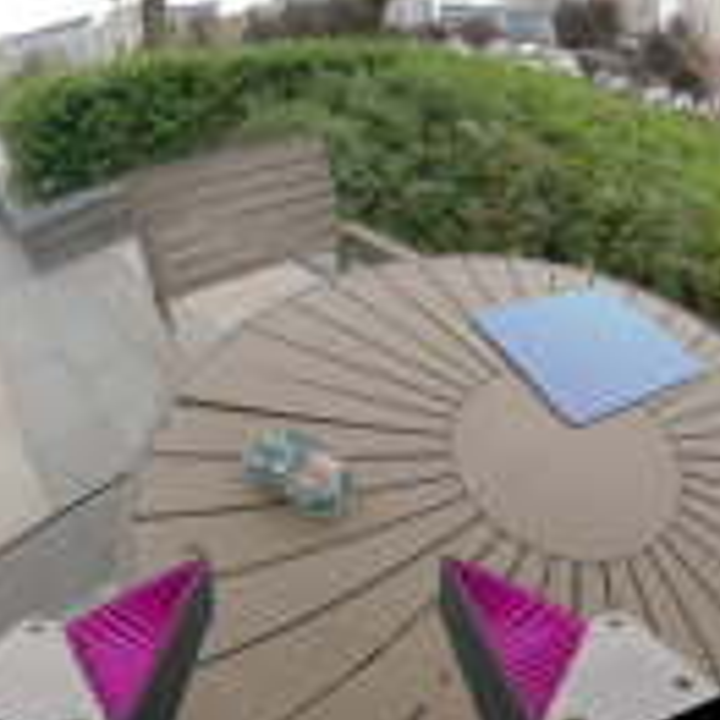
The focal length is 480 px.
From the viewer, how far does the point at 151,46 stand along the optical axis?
141.85 inches

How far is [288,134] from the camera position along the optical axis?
254.1 centimetres

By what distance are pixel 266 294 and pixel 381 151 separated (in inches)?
39.96

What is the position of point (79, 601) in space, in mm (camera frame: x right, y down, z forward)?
(-731, 632, 986)

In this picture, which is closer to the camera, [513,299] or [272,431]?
[272,431]

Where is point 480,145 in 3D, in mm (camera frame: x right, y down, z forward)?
(557, -974, 1985)

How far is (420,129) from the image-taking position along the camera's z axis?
2426 mm

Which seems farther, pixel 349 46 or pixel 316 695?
pixel 349 46

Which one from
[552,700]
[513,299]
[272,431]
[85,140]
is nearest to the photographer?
[552,700]

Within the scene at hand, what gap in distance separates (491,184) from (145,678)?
2189 millimetres

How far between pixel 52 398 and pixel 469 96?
2.599 meters

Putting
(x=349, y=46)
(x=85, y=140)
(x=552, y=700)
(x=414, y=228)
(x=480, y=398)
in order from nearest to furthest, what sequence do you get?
1. (x=552, y=700)
2. (x=480, y=398)
3. (x=414, y=228)
4. (x=85, y=140)
5. (x=349, y=46)

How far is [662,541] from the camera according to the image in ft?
1.074

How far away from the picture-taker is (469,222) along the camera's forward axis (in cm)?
205.3

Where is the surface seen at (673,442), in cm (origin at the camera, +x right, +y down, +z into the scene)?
(32.8, 8.0, 41.6)

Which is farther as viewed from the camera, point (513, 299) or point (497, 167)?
point (497, 167)

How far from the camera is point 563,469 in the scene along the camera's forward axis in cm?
39.6

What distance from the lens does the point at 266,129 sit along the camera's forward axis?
2.625 metres

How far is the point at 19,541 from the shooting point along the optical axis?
43.34 inches

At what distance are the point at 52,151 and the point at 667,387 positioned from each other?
3341 mm

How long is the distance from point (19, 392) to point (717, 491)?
7.178 feet

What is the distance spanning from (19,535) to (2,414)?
66.5 centimetres

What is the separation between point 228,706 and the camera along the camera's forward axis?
234mm
